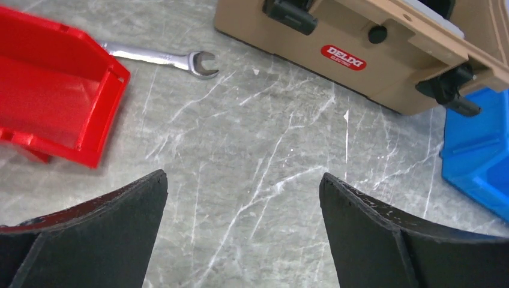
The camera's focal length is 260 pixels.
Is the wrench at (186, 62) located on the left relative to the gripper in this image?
yes
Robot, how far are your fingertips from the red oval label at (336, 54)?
around 31.8 centimeters
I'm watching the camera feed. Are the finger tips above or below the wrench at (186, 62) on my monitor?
below
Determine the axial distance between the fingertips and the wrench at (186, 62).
around 24.0 centimeters
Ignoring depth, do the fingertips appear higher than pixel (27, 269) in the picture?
yes
